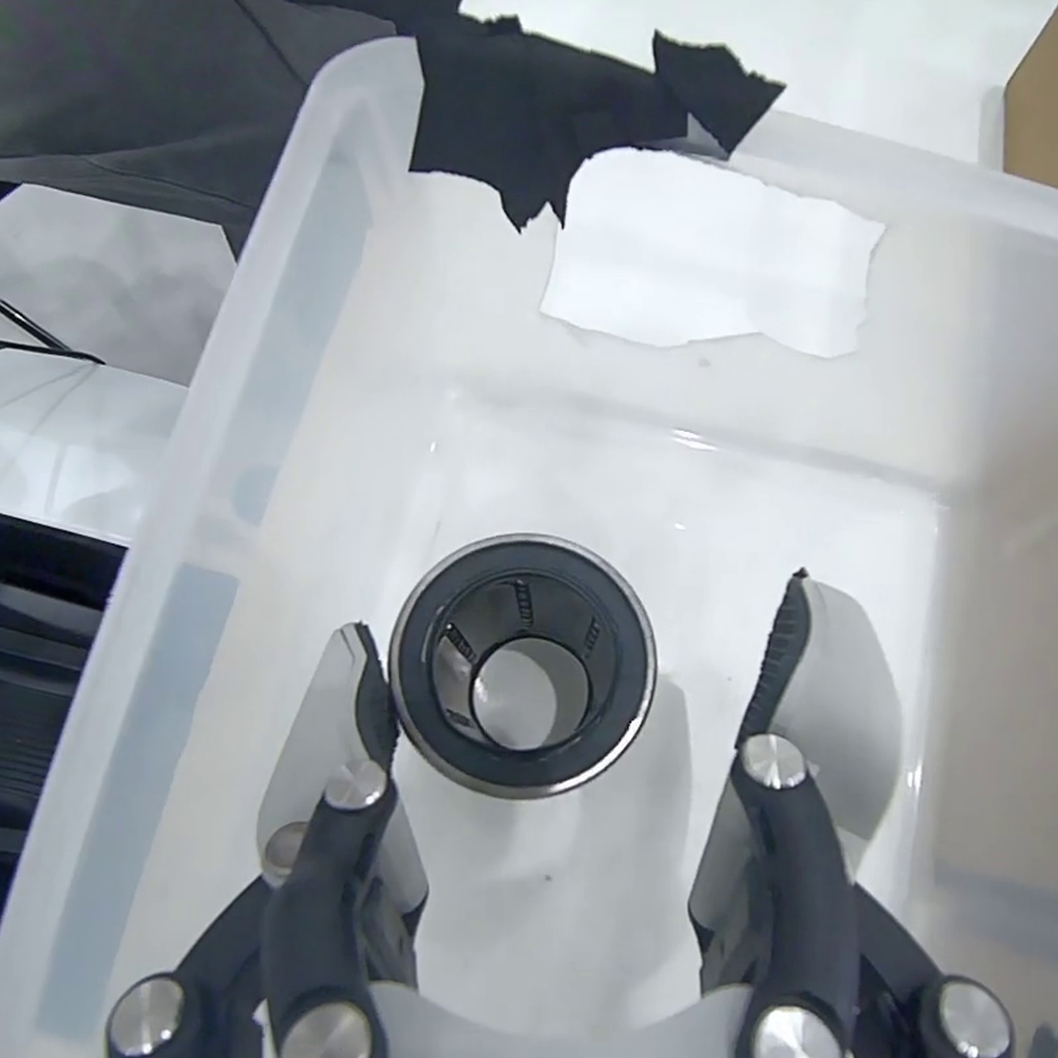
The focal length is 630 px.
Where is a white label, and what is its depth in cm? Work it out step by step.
Location: (709, 268)
Endpoints: (565, 227), (865, 298)
Size in the image = √((865 - 565)² + (298 - 227)²) = 308 px
Physical size ≈ 7.1 cm
Depth = focal length · physical size / size in the image = 630 · 7.1 / 308 = 14.5 cm
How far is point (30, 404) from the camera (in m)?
0.431
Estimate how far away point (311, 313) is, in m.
0.120
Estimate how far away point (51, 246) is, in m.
0.793
